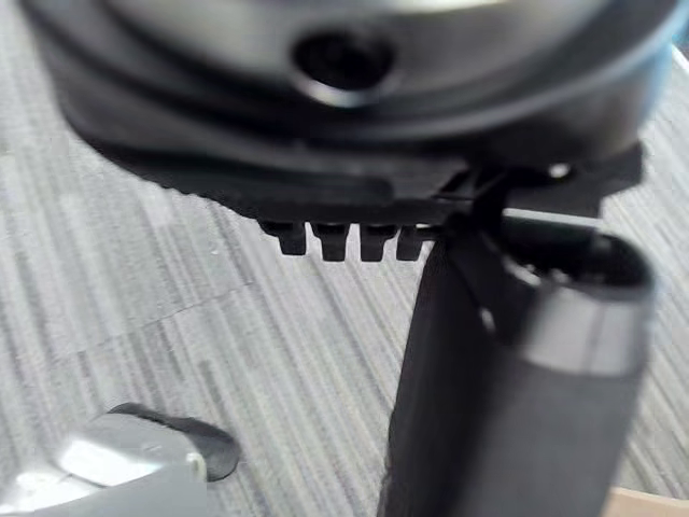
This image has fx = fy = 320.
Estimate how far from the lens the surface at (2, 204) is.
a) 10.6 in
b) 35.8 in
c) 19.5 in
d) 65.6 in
c)
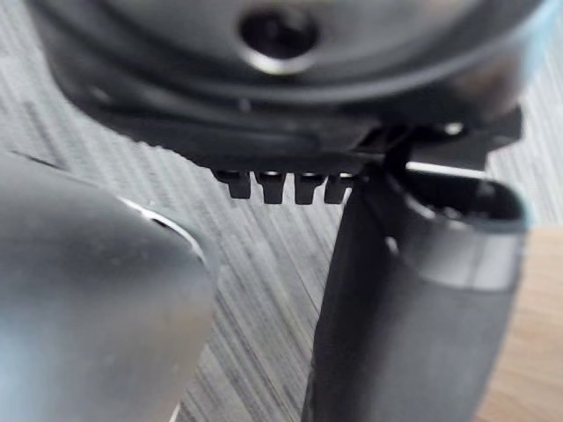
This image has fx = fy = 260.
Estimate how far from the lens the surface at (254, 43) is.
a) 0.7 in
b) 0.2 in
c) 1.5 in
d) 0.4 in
c)
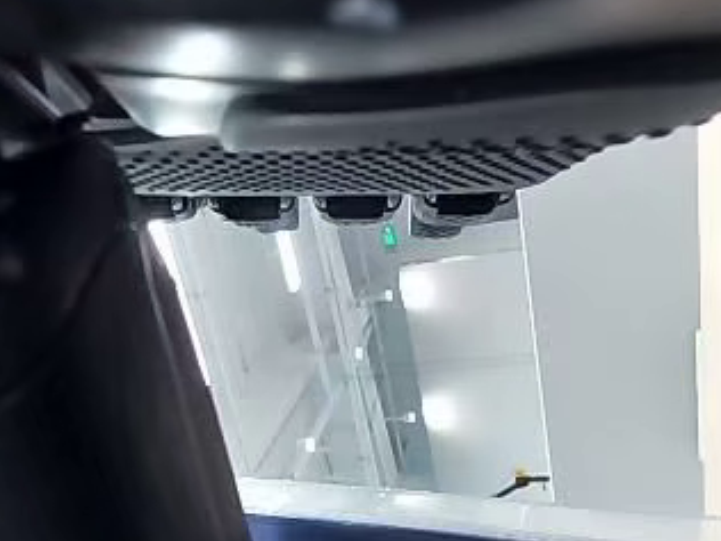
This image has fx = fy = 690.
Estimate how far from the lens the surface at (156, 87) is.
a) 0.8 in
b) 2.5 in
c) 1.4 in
b)
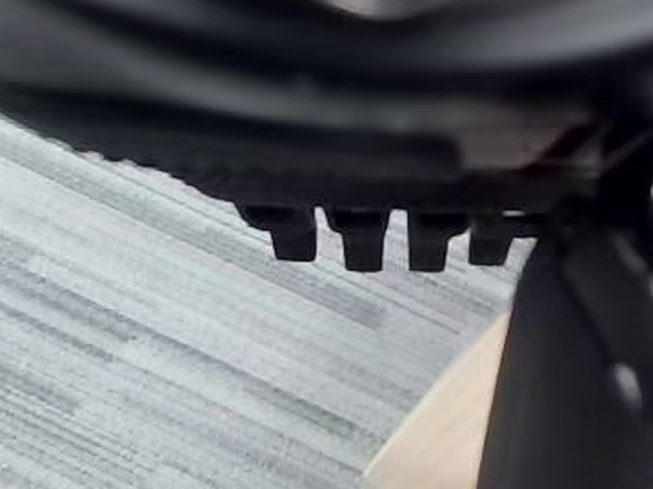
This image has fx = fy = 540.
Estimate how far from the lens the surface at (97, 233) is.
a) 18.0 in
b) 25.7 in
b)
